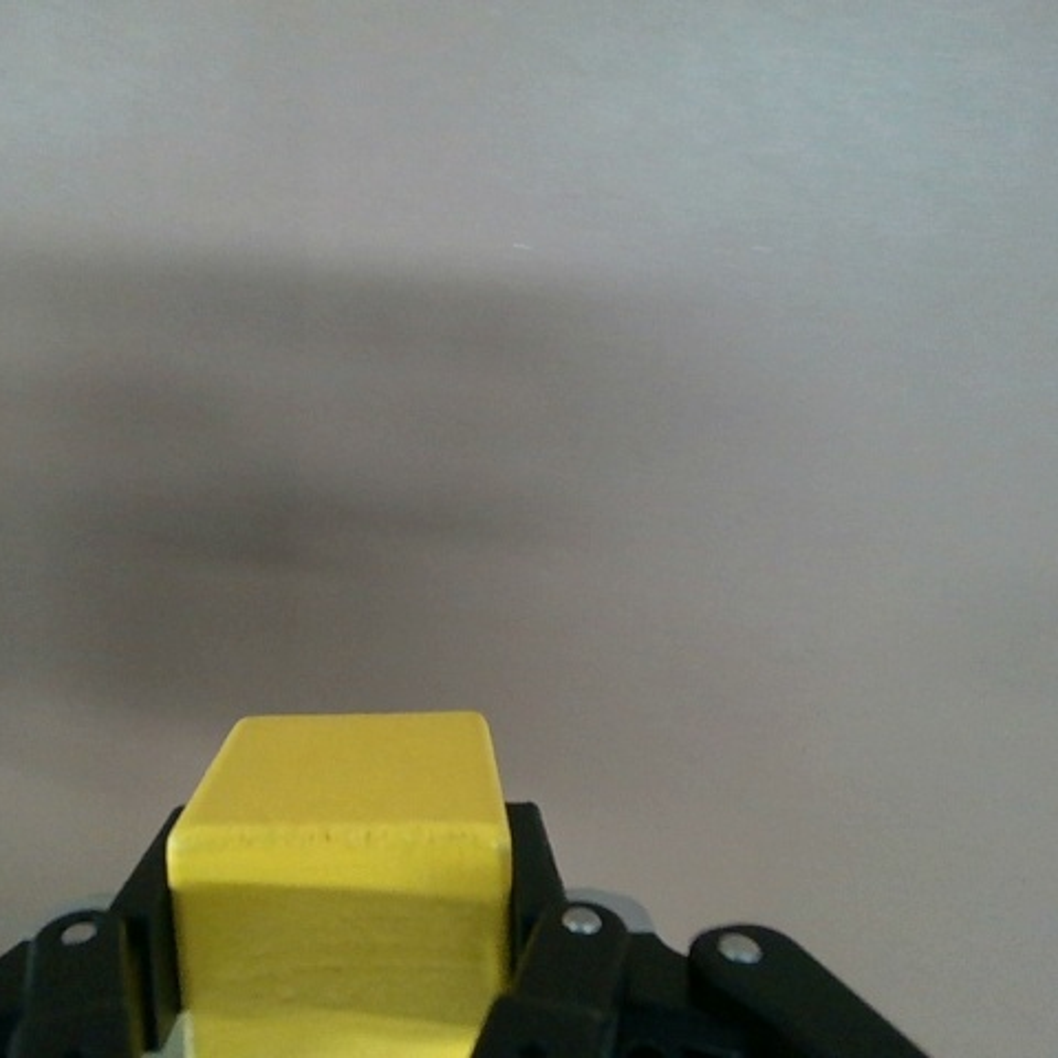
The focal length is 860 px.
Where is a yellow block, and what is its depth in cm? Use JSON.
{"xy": [340, 843], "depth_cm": 12.1}
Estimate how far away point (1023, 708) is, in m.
0.412
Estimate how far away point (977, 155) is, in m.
0.339
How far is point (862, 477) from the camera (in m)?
0.393
